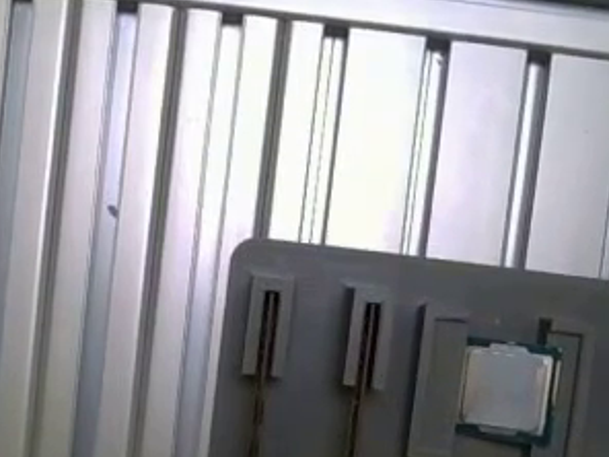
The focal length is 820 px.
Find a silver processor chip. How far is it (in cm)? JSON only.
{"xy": [507, 377], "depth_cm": 29.8}
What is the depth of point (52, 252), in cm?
30.9
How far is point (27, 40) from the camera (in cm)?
30.6
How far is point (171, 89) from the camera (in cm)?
30.6
